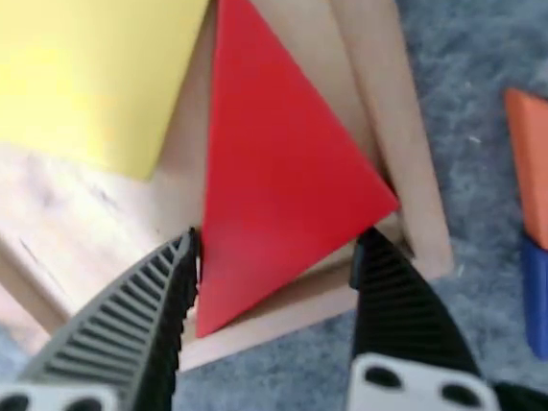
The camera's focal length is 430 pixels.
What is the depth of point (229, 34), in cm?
8.7
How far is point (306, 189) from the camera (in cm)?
10.5
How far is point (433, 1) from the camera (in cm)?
9.4
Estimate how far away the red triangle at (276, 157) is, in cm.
10.1
